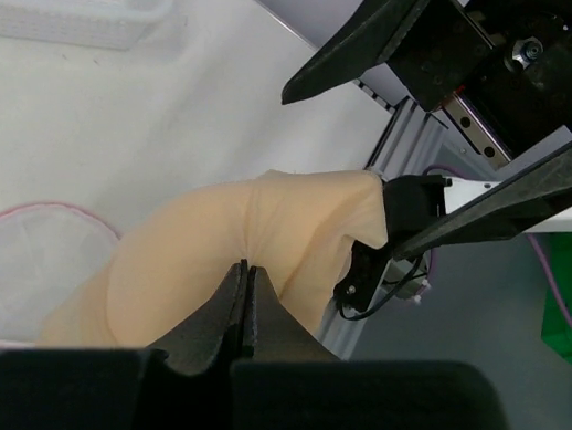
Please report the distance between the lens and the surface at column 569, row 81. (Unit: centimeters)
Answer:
18.5 cm
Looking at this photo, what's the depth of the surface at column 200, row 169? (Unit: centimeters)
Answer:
54.7 cm
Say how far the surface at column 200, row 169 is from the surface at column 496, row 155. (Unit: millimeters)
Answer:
389 mm
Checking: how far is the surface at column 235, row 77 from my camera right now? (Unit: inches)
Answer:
24.4 in
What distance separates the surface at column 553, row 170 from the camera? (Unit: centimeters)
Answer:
16.9 cm
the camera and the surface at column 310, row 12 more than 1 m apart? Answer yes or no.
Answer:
no
